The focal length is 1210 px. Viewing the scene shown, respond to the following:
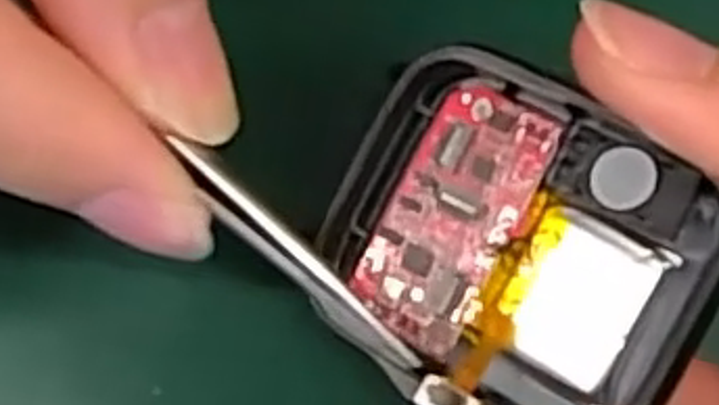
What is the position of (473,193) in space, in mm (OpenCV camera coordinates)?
(13, -1, 138)

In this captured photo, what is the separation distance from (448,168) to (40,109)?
46mm

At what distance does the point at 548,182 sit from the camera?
134 millimetres

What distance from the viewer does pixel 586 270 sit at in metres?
0.131

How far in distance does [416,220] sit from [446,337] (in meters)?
0.014

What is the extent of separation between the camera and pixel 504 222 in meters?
0.136

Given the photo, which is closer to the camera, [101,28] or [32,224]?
[101,28]

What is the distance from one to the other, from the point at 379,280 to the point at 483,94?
2.5cm

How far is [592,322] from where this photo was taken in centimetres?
13.0

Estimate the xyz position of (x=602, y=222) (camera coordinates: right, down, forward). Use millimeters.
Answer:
(26, 2, 131)

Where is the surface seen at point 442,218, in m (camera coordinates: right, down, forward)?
(0.009, 0.002, 0.139)

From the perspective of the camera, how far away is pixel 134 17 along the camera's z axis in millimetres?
123

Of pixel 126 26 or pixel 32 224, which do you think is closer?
pixel 126 26

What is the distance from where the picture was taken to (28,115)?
11.9 cm

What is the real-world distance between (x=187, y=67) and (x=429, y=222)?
33 mm

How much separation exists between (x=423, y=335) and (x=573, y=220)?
0.021m

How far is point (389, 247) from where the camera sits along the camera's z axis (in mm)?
140

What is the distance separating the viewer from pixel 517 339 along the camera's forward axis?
13.3cm

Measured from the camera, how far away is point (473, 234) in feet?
0.450

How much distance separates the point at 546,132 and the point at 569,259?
0.015 m
